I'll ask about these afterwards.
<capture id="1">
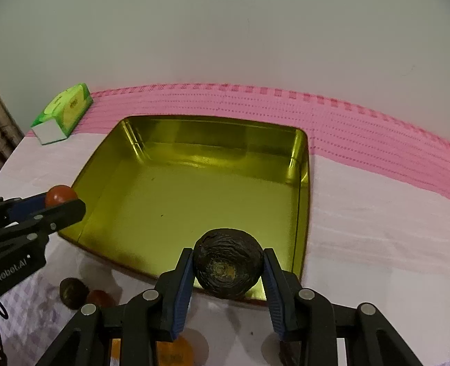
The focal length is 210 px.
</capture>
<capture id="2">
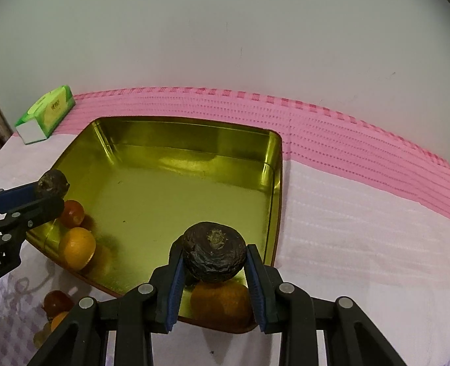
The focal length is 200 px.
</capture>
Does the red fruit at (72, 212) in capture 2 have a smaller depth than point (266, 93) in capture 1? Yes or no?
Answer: yes
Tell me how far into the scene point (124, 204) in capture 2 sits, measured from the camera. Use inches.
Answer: 7.7 in
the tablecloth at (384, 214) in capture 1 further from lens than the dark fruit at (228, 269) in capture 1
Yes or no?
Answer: yes
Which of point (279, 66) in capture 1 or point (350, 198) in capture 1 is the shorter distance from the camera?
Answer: point (350, 198) in capture 1
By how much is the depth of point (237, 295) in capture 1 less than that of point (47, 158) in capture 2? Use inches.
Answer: 5.9 in
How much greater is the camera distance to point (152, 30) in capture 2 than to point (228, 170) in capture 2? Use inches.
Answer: 2.0 in
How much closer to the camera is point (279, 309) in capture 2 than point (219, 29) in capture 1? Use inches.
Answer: 9.0 in
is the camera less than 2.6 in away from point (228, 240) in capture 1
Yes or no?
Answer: no
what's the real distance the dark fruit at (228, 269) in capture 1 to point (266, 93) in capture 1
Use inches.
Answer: 12.9 in
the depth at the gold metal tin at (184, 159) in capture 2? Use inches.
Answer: 9.2 in
